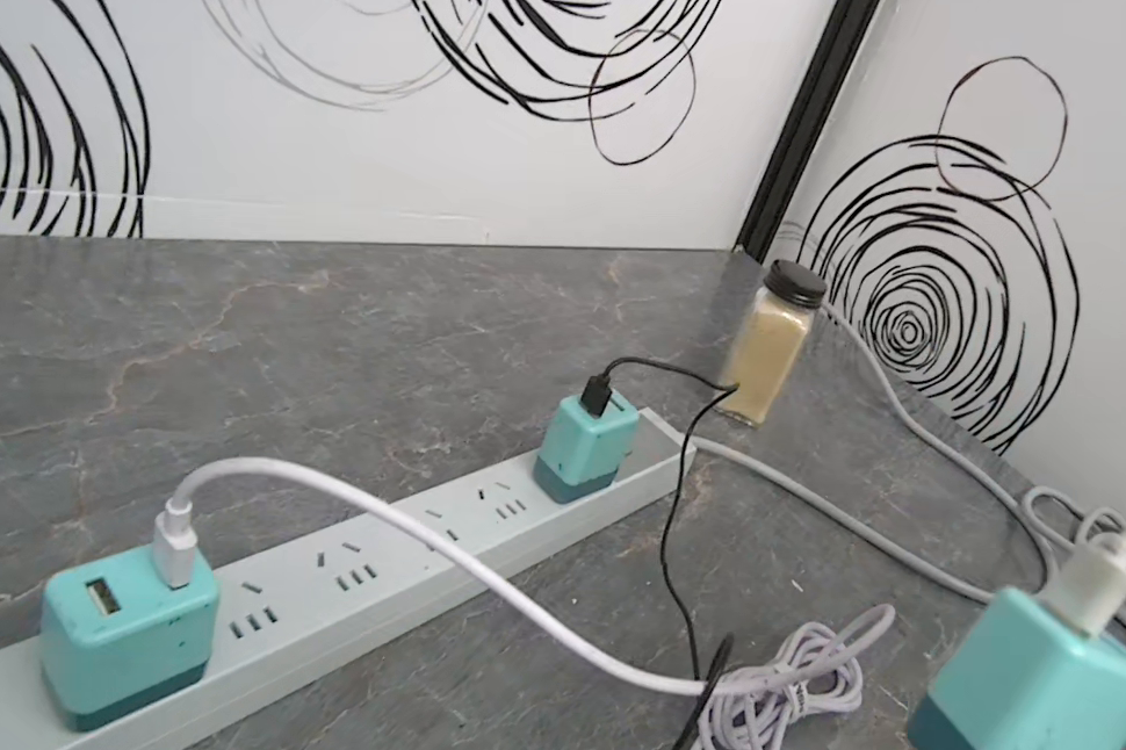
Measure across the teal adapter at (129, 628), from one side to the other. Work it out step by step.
Real size ≈ 4.5 cm
Opposite edges: (106, 558), (154, 700)
Size in the image = √((154 − 106)² + (700 − 558)²) = 150 px
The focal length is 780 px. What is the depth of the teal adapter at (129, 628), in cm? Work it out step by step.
Depth = focal length × real size / size in the image = 780 × 4.5 / 150 = 23.4 cm
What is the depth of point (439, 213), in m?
0.657
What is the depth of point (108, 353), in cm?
40.4
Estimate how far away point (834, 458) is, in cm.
58.0
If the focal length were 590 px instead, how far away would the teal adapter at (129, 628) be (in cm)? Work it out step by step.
Depth = focal length × real size / size in the image = 590 × 4.5 / 150 = 17.7 cm
